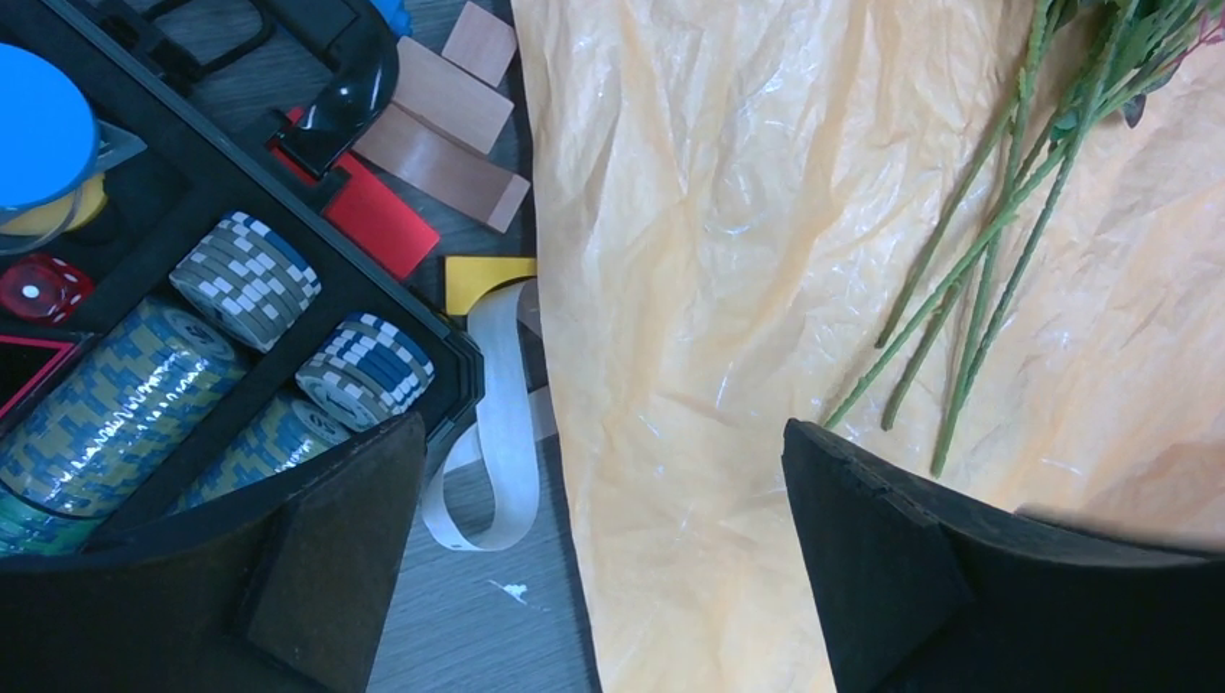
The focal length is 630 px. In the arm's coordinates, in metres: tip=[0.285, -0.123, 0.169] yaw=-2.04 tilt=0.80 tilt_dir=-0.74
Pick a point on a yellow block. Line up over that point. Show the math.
Yellow block: pixel (478, 275)
Going straight down, the gripper lands at: (525, 360)
Error right in the image ≈ -0.019 m
Error up in the image ≈ 0.037 m
Image right, in the arm's axes = (cos(yaw), sin(yaw)) = (cos(-2.04), sin(-2.04)) = (-0.452, -0.892)
Image up, in the arm's axes = (-sin(yaw), cos(yaw)) = (0.892, -0.452)
Move = error right × image right + error up × image up = -0.019 × (-0.452, -0.892) + 0.037 × (0.892, -0.452) = (0.042, 0.000) m
Target = tip + move = (0.285, -0.123) + (0.042, 0.000) = (0.327, -0.123) m
Distance to move = √(0.042² + 0.000²) = 0.042 m
Already lined up (within 0.02 m)? 0.042 ≥ 0.02, so no
